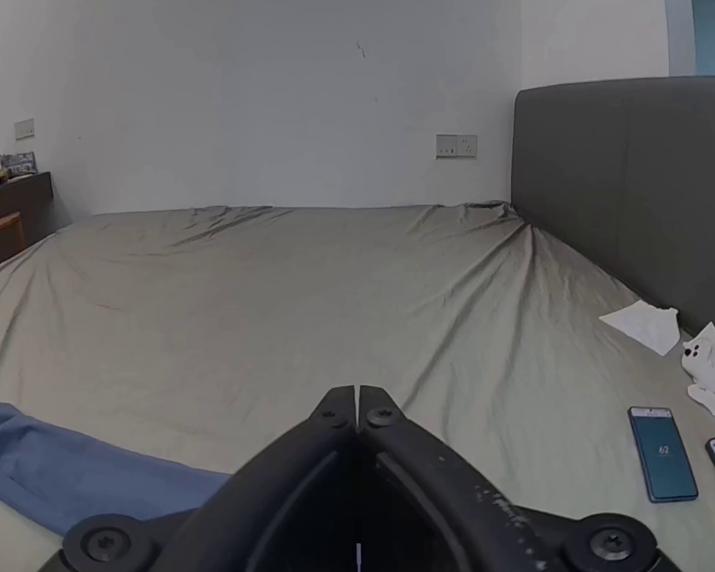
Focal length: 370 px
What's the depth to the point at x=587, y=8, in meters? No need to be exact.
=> It's about 0.73 m away.
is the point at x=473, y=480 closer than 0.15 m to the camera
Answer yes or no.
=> yes
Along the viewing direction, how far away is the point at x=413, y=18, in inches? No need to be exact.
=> Close to 46 in.
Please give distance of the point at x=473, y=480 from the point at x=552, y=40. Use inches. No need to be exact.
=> About 56 in apart.
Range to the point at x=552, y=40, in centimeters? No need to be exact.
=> That's 96 cm.
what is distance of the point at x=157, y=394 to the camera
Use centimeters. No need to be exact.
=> That's 49 cm.
